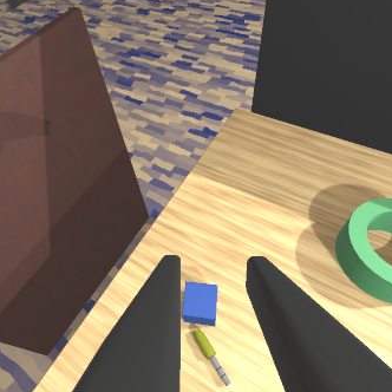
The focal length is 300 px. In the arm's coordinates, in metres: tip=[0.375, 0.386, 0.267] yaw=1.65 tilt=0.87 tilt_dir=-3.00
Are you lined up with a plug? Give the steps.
Plug: pixel (210, 353)
Going straight down, the gripper lands at: (211, 353)
Gap right in the image ≈ -0.001 m
Gap up in the image ≈ -0.001 m
Image right, in the arm's axes = (cos(yaw), sin(yaw)) = (cos(1.65), sin(1.65)) = (-0.079, 0.997)
Image up, in the arm's axes = (-sin(yaw), cos(yaw)) = (-0.997, -0.079)
Move = gap right · image right + gap up · image up = -0.001 · (-0.079, 0.997) + (-0.001) · (-0.997, -0.079) = (0.001, -0.001) m
Goal = tip + move = (0.375, 0.386) + (0.001, -0.001) = (0.376, 0.385) m
Distance to move = √(0.001² + (-0.001)²) = 0.001 m
Lined up (within 0.02 m)? 0.001 < 0.02, so yes
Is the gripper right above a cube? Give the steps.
Cube: pixel (199, 304)
Going straight down, the gripper lands at: (211, 353)
Gap right in the image ≈ -0.011 m
Gap up in the image ≈ 0.044 m
Image right, in the arm's axes = (cos(yaw), sin(yaw)) = (cos(1.65), sin(1.65)) = (-0.079, 0.997)
Image up, in the arm's axes = (-sin(yaw), cos(yaw)) = (-0.997, -0.079)
Move = gap right · image right + gap up · image up = -0.011 · (-0.079, 0.997) + 0.044 · (-0.997, -0.079) = (-0.043, -0.014) m
Goal = tip + move = (0.375, 0.386) + (-0.043, -0.014) = (0.332, 0.372) m
Distance to move = √((-0.043)² + (-0.014)²) = 0.045 m
Lined up (within 0.02 m)? 0.045 ≥ 0.02, so no
